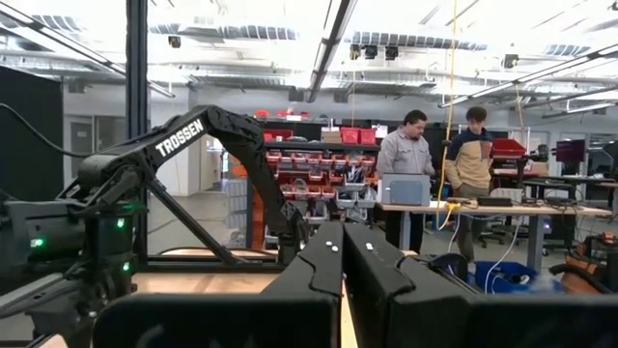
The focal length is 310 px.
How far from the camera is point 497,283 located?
2.34m

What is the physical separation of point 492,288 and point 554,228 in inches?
65.68

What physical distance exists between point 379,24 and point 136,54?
3.42 m

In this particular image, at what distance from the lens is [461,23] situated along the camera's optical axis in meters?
3.54

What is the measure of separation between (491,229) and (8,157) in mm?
4613

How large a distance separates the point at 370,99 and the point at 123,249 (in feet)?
15.29

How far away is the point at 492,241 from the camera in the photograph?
3707 millimetres

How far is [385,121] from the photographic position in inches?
181.91

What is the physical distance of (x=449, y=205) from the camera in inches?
84.77

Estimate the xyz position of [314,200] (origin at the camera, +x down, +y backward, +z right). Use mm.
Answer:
(180, -2224, 31)

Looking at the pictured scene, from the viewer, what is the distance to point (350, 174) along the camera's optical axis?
226.6 centimetres

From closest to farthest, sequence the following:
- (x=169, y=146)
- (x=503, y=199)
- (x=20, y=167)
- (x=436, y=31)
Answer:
(x=169, y=146) → (x=20, y=167) → (x=503, y=199) → (x=436, y=31)

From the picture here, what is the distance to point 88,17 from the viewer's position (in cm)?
331.9

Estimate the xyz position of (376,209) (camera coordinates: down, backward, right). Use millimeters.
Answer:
(266, -2445, 517)

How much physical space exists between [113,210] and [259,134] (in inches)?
12.52

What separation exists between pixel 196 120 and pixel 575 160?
4320 mm

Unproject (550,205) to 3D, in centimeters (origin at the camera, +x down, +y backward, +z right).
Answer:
(24.2, -247.2, 192.5)

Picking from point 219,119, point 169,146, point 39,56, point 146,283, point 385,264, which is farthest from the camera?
point 39,56

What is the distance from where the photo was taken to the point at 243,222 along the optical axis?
263.5 centimetres

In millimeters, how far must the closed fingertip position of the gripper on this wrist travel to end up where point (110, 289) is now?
374

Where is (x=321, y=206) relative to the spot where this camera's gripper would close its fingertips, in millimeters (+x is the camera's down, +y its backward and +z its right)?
(204, -2129, 69)

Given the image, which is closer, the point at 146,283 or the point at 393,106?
the point at 146,283

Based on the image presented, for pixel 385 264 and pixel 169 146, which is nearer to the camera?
pixel 385 264

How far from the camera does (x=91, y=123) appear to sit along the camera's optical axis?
441.0 cm

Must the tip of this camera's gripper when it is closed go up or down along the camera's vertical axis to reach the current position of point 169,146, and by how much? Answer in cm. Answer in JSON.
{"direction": "up", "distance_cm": 6.1}

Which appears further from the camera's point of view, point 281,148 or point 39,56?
point 39,56

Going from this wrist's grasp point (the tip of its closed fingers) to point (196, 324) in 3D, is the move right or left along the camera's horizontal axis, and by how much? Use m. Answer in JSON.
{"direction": "left", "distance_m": 0.024}
